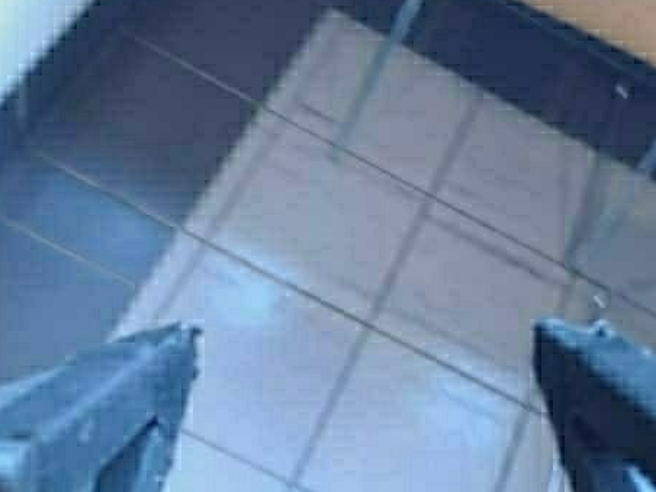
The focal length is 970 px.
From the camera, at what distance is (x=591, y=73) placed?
5.989 ft

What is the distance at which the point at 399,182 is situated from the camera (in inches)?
64.20

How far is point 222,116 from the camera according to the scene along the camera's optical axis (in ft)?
5.304

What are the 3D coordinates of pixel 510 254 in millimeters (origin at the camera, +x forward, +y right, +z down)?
(1611, 306, 14)

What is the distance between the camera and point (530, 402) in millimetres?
1495

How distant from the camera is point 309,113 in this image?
5.430ft

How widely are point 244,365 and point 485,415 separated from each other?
0.378m

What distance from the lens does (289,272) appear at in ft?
4.949

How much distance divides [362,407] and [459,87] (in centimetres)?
64.6

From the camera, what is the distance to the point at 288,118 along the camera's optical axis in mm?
1644

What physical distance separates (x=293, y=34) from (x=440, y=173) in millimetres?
359

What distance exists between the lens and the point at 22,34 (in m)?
1.282

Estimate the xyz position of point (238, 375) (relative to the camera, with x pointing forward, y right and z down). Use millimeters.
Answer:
(1415, -131, 190)

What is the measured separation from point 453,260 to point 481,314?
0.102m

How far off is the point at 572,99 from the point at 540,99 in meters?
0.065

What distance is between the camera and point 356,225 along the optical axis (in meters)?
1.572

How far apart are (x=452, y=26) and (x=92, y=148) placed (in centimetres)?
70.1

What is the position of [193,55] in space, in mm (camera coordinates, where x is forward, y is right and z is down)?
(1660, -224, -318)
